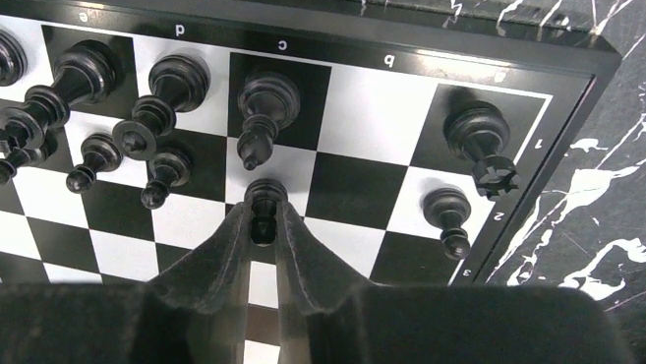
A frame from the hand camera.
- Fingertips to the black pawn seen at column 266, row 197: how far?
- ~0.6 centimetres
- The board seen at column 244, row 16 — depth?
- ~12.5 centimetres
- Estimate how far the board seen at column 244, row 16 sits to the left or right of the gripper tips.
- 0.5 centimetres to the left
